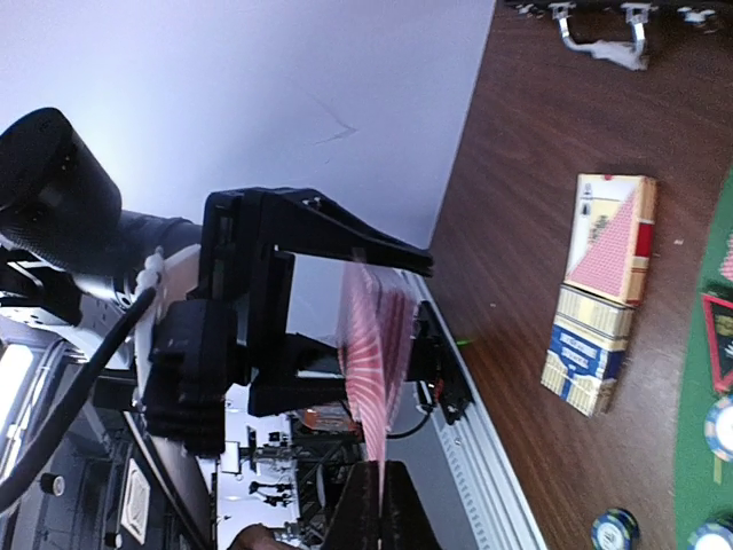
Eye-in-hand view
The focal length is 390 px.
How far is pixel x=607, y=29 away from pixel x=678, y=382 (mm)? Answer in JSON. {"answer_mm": 288}
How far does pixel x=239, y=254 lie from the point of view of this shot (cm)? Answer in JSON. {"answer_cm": 15.7}
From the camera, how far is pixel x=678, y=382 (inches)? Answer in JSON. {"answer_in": 7.8}
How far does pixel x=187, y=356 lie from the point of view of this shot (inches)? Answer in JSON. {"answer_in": 3.6}
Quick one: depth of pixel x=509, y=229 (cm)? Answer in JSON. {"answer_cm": 41.0}
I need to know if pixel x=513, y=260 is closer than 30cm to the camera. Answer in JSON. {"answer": false}
